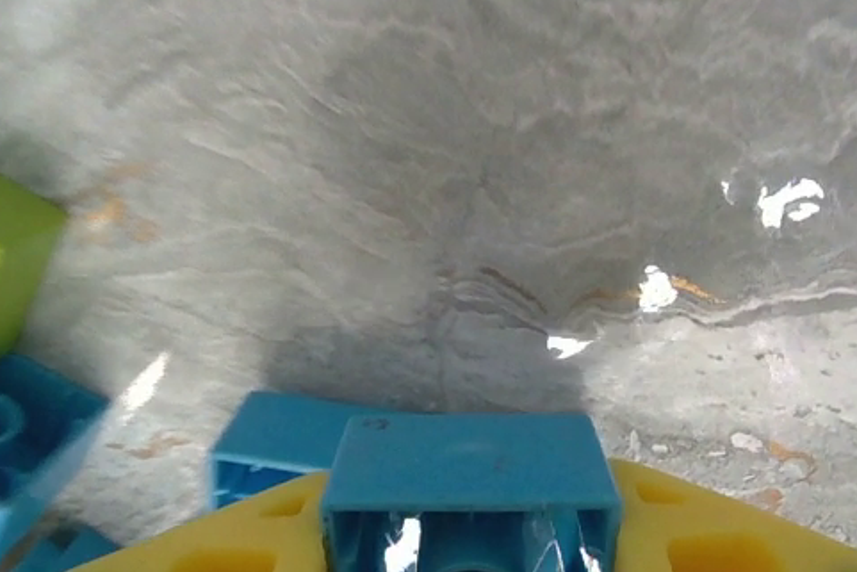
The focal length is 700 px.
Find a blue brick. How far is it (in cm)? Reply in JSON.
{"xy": [506, 499], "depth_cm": 7.2}
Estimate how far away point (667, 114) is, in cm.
11.2
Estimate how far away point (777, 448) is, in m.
0.130
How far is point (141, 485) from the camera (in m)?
0.140
